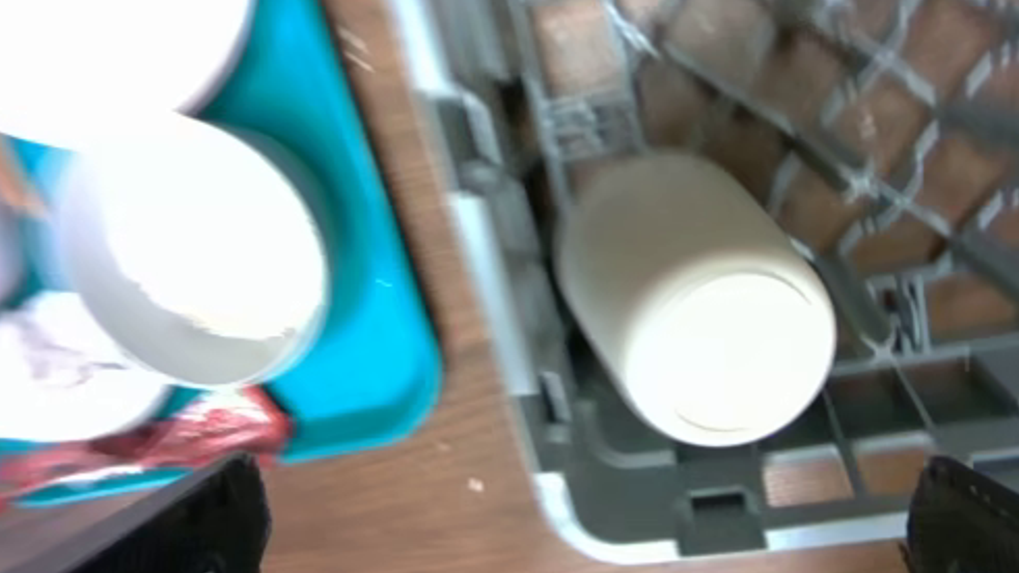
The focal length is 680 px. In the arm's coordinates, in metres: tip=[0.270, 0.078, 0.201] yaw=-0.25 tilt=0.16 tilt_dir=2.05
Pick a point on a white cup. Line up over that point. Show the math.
White cup: pixel (696, 297)
Where the gripper would land: (621, 282)
Offset right in the image ≈ 0.019 m
Offset up in the image ≈ 0.002 m
Image right, in the arm's axes = (cos(yaw), sin(yaw)) = (cos(-0.25), sin(-0.25)) = (0.969, -0.247)
Image up, in the arm's axes = (-sin(yaw), cos(yaw)) = (0.247, 0.969)
Move = offset right × image right + offset up × image up = 0.019 × (0.969, -0.247) + 0.002 × (0.247, 0.969) = (0.019, -0.003) m
New position = tip + move = (0.270, 0.078) + (0.019, -0.003) = (0.289, 0.075) m
Length of the move = √(0.019² + (-0.003)²) = 0.019 m
Lined up to begin with (within 0.02 m)? 0.019 < 0.02, so yes
